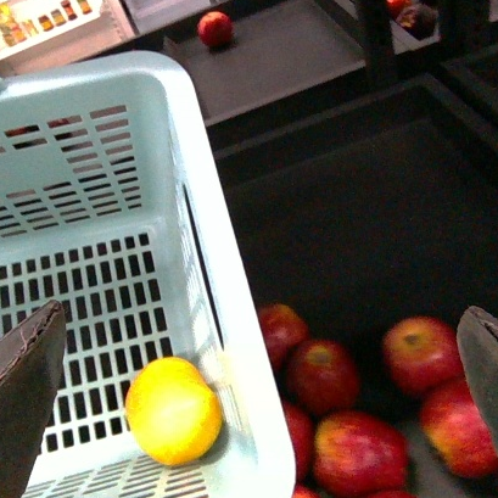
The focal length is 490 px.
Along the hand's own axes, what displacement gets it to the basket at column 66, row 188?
left by 135 millimeters, down by 113 millimeters, forward by 280 millimeters

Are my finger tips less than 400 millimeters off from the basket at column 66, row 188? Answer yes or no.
yes

